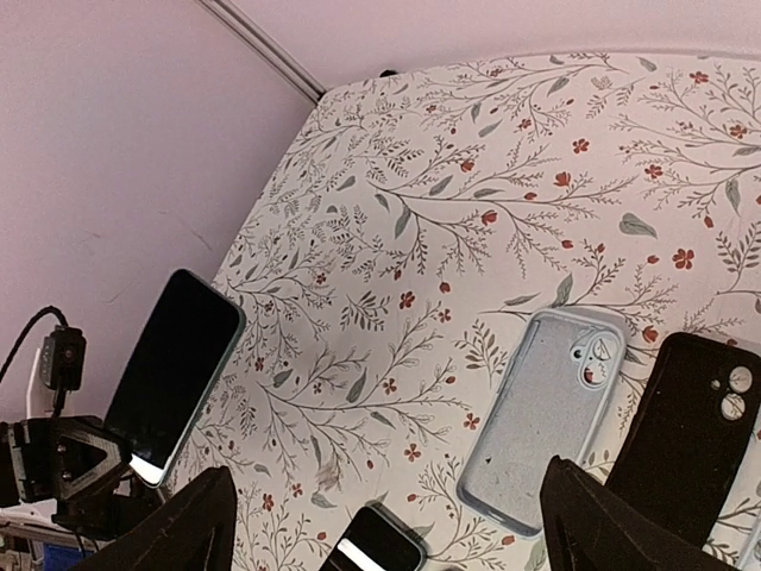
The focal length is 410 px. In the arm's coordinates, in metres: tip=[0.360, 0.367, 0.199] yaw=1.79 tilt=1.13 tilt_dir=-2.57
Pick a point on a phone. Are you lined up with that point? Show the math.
Phone: pixel (194, 327)
Going straight down, the gripper lands at: (558, 491)
Gap right in the image ≈ -0.169 m
Gap up in the image ≈ 0.105 m
Image right, in the arm's axes = (cos(yaw), sin(yaw)) = (cos(1.79), sin(1.79)) = (-0.217, 0.976)
Image up, in the arm's axes = (-sin(yaw), cos(yaw)) = (-0.976, -0.217)
Move = gap right * image right + gap up * image up = -0.169 * (-0.217, 0.976) + 0.105 * (-0.976, -0.217) = (-0.066, -0.188) m
New position = tip + move = (0.360, 0.367) + (-0.066, -0.188) = (0.294, 0.179) m
Length of the move = sqrt((-0.066)^2 + (-0.188)^2) = 0.199 m
Lined up (within 0.02 m)? 0.199 >= 0.02, so no
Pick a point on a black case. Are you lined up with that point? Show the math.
Black case: pixel (678, 464)
Going straight down, the gripper lands at: (558, 491)
Gap right in the image ≈ 0.080 m
Gap up in the image ≈ -0.001 m
Image right, in the arm's axes = (cos(yaw), sin(yaw)) = (cos(1.79), sin(1.79)) = (-0.217, 0.976)
Image up, in the arm's axes = (-sin(yaw), cos(yaw)) = (-0.976, -0.217)
Move = gap right * image right + gap up * image up = 0.080 * (-0.217, 0.976) + (-0.001) * (-0.976, -0.217) = (-0.016, 0.078) m
New position = tip + move = (0.360, 0.367) + (-0.016, 0.078) = (0.344, 0.445) m
Length of the move = sqrt((-0.016)^2 + 0.078^2) = 0.080 m
Lined up (within 0.02 m)? 0.080 >= 0.02, so no
